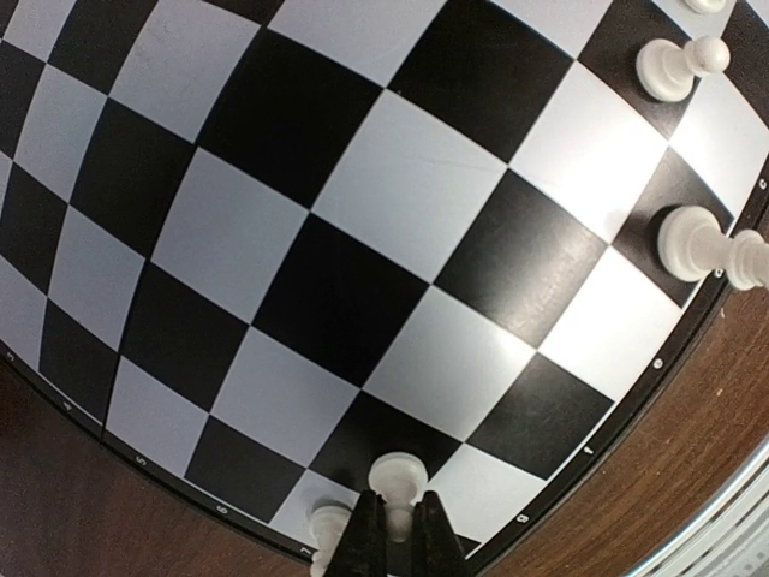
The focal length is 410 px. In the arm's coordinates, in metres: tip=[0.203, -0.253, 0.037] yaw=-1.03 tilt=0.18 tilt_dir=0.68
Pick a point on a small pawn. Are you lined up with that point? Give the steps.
Small pawn: pixel (666, 66)
Spot straight below the gripper: (399, 510)
Offset right in the image ≈ 0.061 m
Offset up in the image ≈ 0.111 m
Image right, in the arm's axes = (cos(yaw), sin(yaw)) = (cos(-1.03), sin(-1.03)) = (0.515, -0.857)
Image up, in the arm's axes = (-sin(yaw), cos(yaw)) = (0.857, 0.515)
Move = offset right × image right + offset up × image up = 0.061 × (0.515, -0.857) + 0.111 × (0.857, 0.515) = (0.127, 0.005) m
New position = tip + move = (0.203, -0.253) + (0.127, 0.005) = (0.330, -0.248) m
Length of the move = √(0.127² + 0.005²) = 0.127 m
Lined up (within 0.02 m)? 0.127 ≥ 0.02, so no
